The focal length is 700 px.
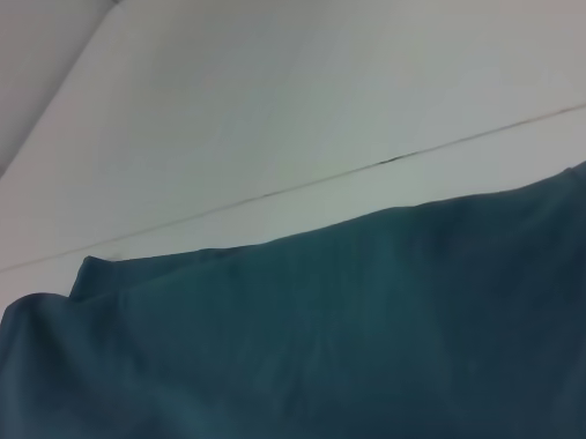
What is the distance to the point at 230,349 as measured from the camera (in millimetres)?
461

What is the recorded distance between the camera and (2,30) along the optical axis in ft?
3.597

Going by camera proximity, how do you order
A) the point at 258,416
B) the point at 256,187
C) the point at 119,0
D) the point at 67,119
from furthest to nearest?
1. the point at 119,0
2. the point at 67,119
3. the point at 256,187
4. the point at 258,416

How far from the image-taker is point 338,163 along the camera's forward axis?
20.63 inches

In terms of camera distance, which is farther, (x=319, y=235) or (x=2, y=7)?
(x=2, y=7)

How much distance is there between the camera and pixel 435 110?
49.1 centimetres

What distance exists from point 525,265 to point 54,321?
1.435ft

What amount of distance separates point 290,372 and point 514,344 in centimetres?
13.7

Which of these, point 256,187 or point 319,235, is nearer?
point 319,235

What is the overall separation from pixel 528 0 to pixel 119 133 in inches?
20.16

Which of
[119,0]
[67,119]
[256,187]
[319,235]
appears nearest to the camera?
[319,235]

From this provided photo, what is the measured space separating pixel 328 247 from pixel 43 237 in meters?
0.446

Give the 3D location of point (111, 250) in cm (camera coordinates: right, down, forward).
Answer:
(-17.3, 2.9, 66.6)

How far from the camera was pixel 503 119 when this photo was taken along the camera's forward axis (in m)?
0.442

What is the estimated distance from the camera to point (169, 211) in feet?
2.103

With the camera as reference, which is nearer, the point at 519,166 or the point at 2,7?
the point at 519,166

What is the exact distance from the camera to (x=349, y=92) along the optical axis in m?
0.577

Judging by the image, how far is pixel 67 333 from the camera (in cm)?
60.5

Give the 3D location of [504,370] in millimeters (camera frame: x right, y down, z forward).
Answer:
(97, 70, 326)

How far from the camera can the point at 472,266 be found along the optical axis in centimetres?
37.8

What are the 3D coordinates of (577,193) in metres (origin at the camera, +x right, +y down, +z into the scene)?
(0.133, -0.012, 0.332)

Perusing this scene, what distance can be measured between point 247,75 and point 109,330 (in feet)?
0.995

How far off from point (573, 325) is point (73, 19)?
108.2 cm
